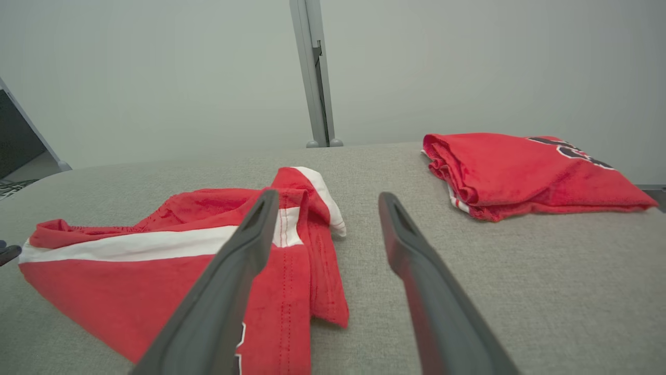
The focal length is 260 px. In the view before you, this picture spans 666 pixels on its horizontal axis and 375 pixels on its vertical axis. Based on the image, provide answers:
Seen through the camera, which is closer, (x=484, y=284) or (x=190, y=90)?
(x=484, y=284)

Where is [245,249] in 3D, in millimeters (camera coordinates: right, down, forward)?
(-26, 20, 78)

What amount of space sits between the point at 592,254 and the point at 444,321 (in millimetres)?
258

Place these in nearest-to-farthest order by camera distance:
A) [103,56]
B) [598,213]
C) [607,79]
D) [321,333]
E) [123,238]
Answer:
[321,333], [123,238], [598,213], [607,79], [103,56]

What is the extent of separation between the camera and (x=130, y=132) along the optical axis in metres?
0.813

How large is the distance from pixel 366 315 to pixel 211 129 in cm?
74.5

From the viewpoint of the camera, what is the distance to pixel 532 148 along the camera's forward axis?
1.037ft

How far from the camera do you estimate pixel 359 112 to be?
0.704m

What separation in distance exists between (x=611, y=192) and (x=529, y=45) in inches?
18.91

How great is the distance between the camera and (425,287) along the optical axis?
0.223 ft

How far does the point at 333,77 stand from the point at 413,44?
205mm

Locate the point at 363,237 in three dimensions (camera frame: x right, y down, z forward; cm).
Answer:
(3.2, 5.4, 25.7)

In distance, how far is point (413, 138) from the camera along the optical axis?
2.382ft

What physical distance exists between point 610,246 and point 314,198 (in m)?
0.274

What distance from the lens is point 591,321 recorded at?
171 millimetres

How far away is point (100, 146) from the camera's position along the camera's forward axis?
0.863m

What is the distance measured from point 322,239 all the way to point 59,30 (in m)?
0.967

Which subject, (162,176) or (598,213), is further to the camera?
(162,176)

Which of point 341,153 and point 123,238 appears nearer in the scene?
point 123,238

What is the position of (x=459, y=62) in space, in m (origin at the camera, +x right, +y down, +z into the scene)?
(0.307, -0.292, 0.606)

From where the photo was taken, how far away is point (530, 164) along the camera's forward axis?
0.283 m

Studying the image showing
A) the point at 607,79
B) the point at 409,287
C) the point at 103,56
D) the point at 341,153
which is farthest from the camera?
the point at 103,56

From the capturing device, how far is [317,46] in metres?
0.625
